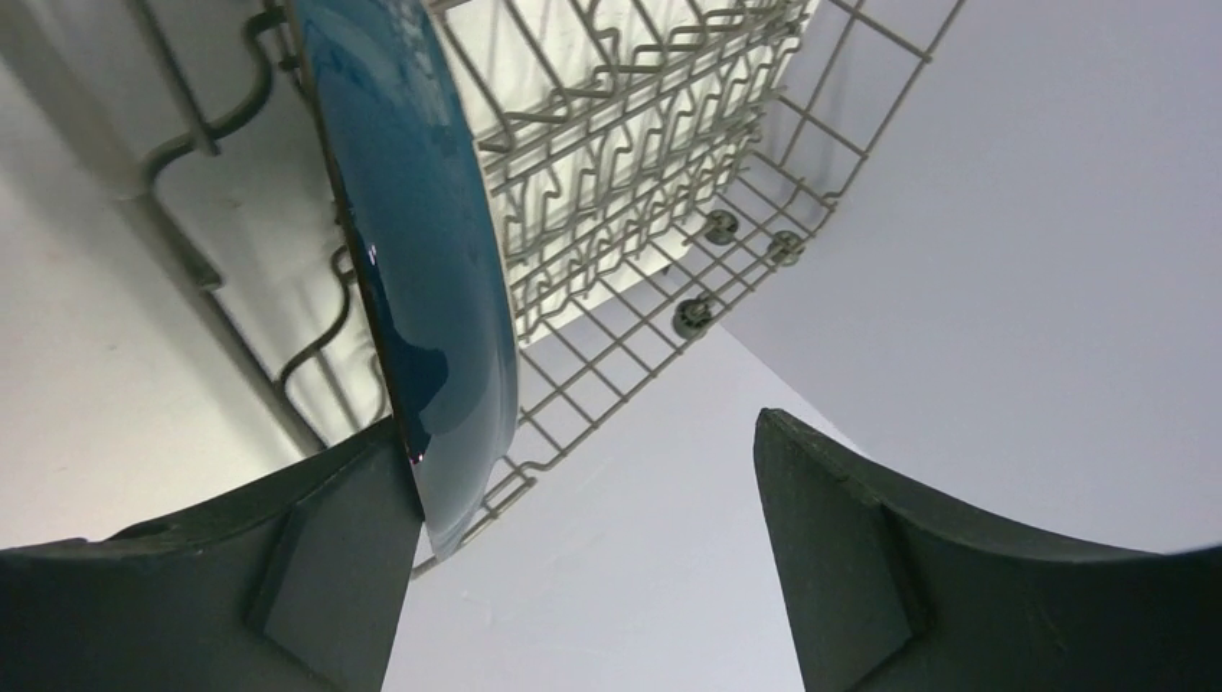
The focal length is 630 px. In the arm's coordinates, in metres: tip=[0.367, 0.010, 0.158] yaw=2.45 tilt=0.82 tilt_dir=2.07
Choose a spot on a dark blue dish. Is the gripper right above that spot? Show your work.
Dark blue dish: at (418, 245)
Going straight down, the gripper lands at: (260, 94)
Gap right in the picture ≈ -0.012 m (measured parallel to the ground, though from here the point appears right of the landing spot)
Gap up in the picture ≈ 0.057 m (measured parallel to the ground, though from here the point appears below the landing spot)
Picture right, in the arm's axes = (cos(yaw), sin(yaw)) = (cos(2.45), sin(2.45)) = (-0.770, 0.638)
Picture up, in the arm's axes = (-sin(yaw), cos(yaw)) = (-0.638, -0.770)
Move = gap right * picture right + gap up * picture up = -0.012 * (-0.770, 0.638) + 0.057 * (-0.638, -0.770) = (-0.027, -0.052) m
New position = tip + move = (0.367, 0.010) + (-0.027, -0.052) = (0.340, -0.042) m
Length of the move = sqrt((-0.027)^2 + (-0.052)^2) = 0.059 m
Lined up (within 0.02 m)? 0.059 >= 0.02, so no
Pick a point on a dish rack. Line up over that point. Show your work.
Dish rack: at (636, 130)
Going straight down, the gripper lands at: (260, 94)
Gap right in the picture ≈ 0.175 m
Gap up in the picture ≈ -0.147 m
Picture right, in the arm's axes = (cos(yaw), sin(yaw)) = (cos(2.45), sin(2.45)) = (-0.770, 0.638)
Picture up, in the arm's axes = (-sin(yaw), cos(yaw)) = (-0.638, -0.770)
Move = gap right * picture right + gap up * picture up = 0.175 * (-0.770, 0.638) + (-0.147) * (-0.638, -0.770) = (-0.041, 0.225) m
New position = tip + move = (0.367, 0.010) + (-0.041, 0.225) = (0.326, 0.235) m
Length of the move = sqrt((-0.041)^2 + 0.225^2) = 0.229 m
Lined up before moving (within 0.02 m)? 0.229 >= 0.02, so no
